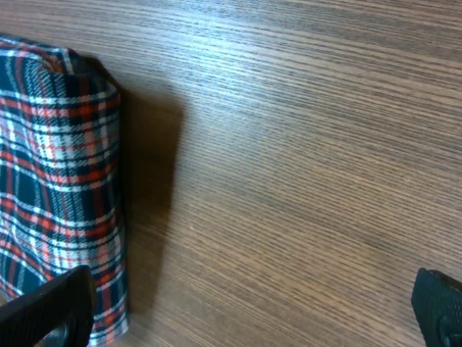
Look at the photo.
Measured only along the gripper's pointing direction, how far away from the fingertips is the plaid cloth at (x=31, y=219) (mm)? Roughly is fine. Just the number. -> 109
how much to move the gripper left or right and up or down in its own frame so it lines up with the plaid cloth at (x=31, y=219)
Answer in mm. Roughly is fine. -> left: 154 and down: 54
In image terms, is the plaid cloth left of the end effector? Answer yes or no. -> yes
